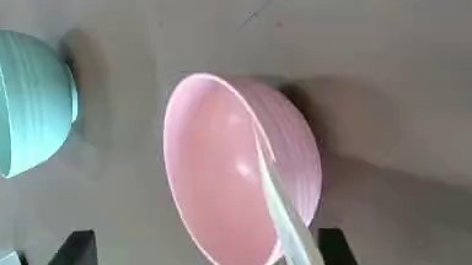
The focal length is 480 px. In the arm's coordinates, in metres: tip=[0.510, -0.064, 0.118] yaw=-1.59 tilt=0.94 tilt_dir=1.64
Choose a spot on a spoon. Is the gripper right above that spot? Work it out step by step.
Spoon: at (290, 248)
Spot straight below the gripper: (297, 206)
Gap right in the picture ≈ 0.006 m
Gap up in the picture ≈ -0.012 m
Picture right, in the arm's axes = (cos(yaw), sin(yaw)) = (cos(-1.59), sin(-1.59)) = (-0.019, -1.000)
Picture up, in the arm's axes = (-sin(yaw), cos(yaw)) = (1.000, -0.019)
Move = gap right · picture right + gap up · picture up = 0.006 · (-0.019, -1.000) + (-0.012) · (1.000, -0.019) = (-0.012, -0.006) m
Goal = tip + move = (0.510, -0.064) + (-0.012, -0.006) = (0.498, -0.070) m
Length of the move = √((-0.012)² + (-0.006)²) = 0.013 m
Lined up (within 0.02 m)? 0.013 < 0.02, so yes
